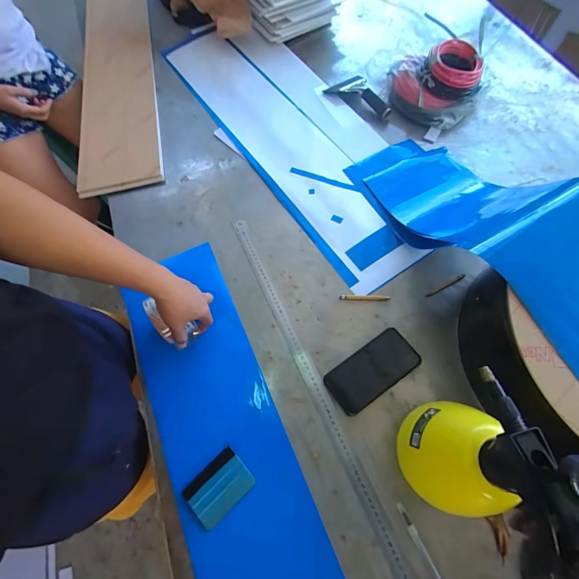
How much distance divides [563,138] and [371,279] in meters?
0.59

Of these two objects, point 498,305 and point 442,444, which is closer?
point 442,444

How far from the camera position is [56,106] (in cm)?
95.0

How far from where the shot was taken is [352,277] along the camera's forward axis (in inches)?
25.39

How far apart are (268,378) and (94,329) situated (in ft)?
0.98

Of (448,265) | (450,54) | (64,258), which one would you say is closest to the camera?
(64,258)

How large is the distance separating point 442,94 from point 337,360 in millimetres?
694

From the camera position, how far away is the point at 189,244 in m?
0.70

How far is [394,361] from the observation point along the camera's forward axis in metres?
0.57

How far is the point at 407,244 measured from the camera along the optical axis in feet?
2.14

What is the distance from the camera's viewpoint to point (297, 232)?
695 millimetres

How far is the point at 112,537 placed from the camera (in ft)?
3.62

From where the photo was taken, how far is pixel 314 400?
21.87 inches

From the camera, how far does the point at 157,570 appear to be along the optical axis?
1.07 m

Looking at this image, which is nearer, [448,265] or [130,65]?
[448,265]

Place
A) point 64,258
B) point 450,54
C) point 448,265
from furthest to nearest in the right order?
point 450,54
point 448,265
point 64,258

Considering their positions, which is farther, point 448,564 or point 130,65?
point 130,65

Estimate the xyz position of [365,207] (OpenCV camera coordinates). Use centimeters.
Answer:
(16.5, -17.8, 69.9)

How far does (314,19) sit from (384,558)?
123.4cm

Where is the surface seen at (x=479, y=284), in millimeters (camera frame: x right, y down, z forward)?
(322, -8, 545)

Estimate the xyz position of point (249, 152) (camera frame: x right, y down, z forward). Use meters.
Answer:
(-0.099, -0.337, 0.791)

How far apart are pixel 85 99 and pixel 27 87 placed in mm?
149

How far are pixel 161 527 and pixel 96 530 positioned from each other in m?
0.21
